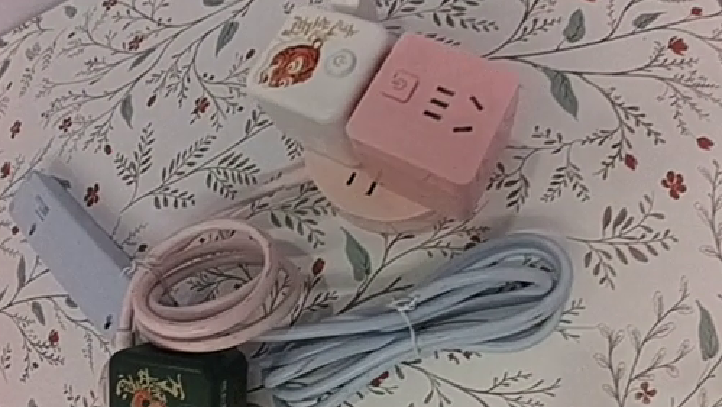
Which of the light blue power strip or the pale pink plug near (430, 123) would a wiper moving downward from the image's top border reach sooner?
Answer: the pale pink plug
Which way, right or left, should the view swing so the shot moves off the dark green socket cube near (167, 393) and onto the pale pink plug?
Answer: right
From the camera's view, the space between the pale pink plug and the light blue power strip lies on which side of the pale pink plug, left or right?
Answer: left
